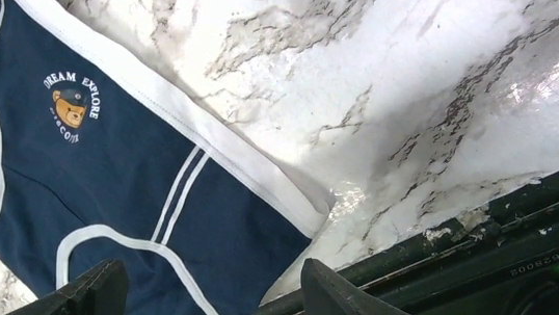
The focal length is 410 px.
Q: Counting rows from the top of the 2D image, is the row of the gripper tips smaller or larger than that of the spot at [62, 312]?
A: Smaller.
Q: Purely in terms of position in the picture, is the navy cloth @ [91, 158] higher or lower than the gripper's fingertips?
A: Higher.
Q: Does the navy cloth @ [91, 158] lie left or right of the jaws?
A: Left.
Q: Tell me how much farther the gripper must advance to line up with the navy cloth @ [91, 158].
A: About 9.7 cm.
